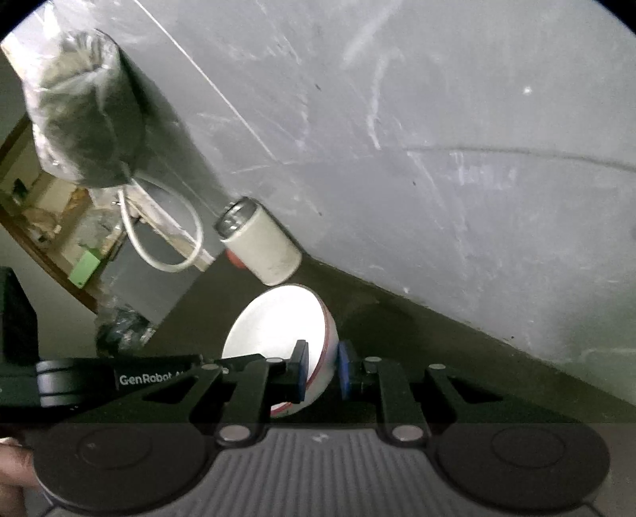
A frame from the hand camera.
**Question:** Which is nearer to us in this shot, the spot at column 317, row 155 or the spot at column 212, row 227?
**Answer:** the spot at column 317, row 155

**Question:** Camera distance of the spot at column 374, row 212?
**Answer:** 17.7 centimeters

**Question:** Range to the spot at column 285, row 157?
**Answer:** 20.1 centimeters

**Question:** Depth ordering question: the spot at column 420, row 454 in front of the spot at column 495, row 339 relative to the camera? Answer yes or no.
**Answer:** yes

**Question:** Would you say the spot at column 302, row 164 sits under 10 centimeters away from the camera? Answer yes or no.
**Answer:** no

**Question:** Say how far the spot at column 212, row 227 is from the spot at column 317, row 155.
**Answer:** 67.9 centimeters

